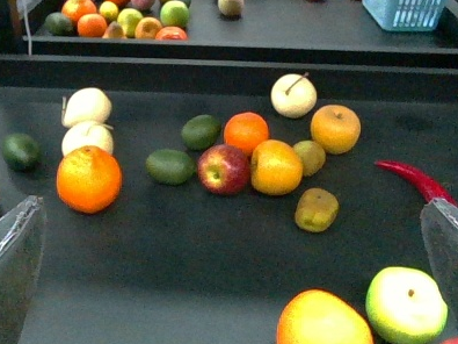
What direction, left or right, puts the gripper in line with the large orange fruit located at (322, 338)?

Relative to my fingers, the large orange fruit located at (322, 338) is on my right.

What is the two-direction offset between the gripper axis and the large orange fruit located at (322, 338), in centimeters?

To center the large orange fruit located at (322, 338) on the tool axis, the gripper moves 11.9 centimeters to the right and 34.9 centimeters down.

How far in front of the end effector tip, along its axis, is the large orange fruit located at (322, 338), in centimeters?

Counting only the direction the gripper points, the large orange fruit located at (322, 338) is ahead of the jaw tips by 20.3 centimeters.

